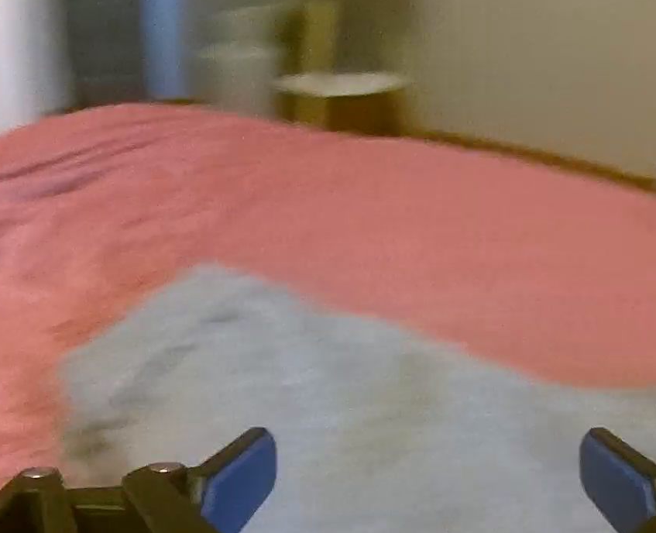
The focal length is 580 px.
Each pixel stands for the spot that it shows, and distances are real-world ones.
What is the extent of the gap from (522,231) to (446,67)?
6.423 ft

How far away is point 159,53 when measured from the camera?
2999mm

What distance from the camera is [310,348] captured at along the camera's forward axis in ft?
1.047

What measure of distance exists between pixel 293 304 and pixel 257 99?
6.772ft

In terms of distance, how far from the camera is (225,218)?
0.516 metres

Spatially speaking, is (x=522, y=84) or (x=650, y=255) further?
(x=522, y=84)

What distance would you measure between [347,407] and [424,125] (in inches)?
90.21

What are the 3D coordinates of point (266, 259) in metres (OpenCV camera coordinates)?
(-0.049, -0.006, 0.459)

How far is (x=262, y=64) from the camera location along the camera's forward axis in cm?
224.6

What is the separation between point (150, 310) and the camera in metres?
0.320

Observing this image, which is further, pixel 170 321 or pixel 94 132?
pixel 94 132

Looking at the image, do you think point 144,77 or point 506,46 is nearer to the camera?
point 506,46

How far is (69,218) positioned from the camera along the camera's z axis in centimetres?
51.4

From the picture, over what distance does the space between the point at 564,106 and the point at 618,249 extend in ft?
5.814

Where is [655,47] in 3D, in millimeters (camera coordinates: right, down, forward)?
(1119, -797, 1681)

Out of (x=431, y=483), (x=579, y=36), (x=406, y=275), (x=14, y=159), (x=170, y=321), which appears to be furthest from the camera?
(x=579, y=36)

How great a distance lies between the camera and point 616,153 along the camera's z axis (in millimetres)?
1940

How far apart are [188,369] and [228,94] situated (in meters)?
2.150

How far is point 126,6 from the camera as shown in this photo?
2.934 meters

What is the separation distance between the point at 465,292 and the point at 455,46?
6.704ft

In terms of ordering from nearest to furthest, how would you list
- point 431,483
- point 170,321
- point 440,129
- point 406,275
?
point 431,483
point 170,321
point 406,275
point 440,129

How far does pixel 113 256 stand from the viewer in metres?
0.454

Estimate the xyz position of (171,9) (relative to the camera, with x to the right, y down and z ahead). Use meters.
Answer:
(-0.927, -1.435, 2.941)
